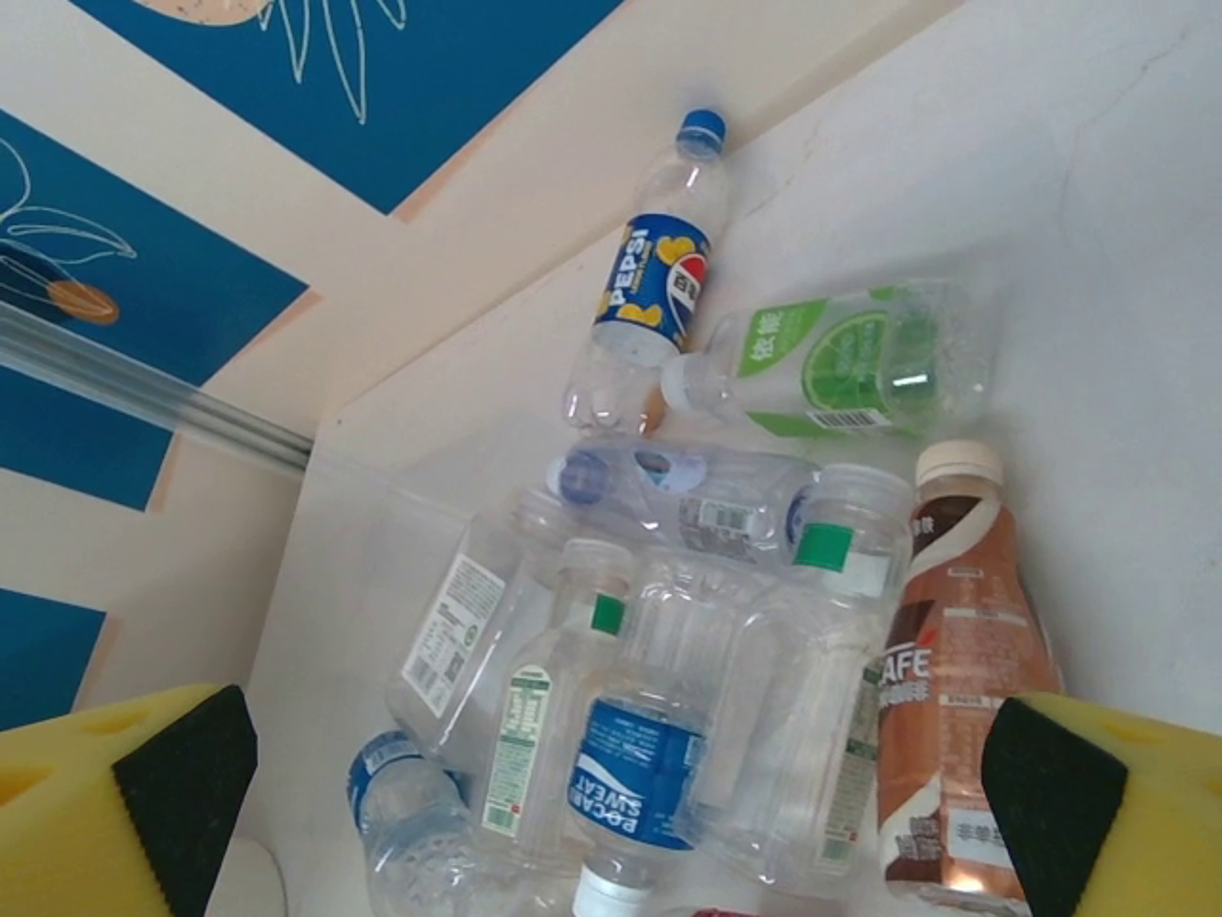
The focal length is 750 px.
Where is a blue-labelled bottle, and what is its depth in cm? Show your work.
Position in the image: (646, 306)
Opposite edges: (616, 259), (701, 288)
Span in the image = √((701 − 616)² + (288 − 259)²) = 90 px
Physical span ≈ 5.5 cm
Distance from the camera = focal length × physical span ÷ span in the image = 750 × 5.5 ÷ 90 = 45.8 cm
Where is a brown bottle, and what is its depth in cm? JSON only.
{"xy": [965, 644], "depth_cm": 24.2}
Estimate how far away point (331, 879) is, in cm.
51.8
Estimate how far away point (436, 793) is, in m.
0.410
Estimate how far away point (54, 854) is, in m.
0.066
